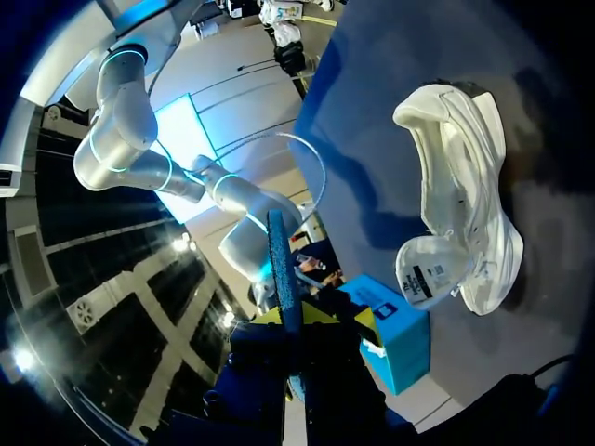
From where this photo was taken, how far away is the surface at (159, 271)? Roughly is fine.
approx. 14 feet

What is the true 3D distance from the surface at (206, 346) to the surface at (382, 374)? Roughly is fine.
approx. 19 feet

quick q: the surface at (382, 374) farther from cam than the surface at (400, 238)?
yes

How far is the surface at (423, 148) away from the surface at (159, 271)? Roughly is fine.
approx. 18 feet

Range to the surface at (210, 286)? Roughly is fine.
approx. 20 feet

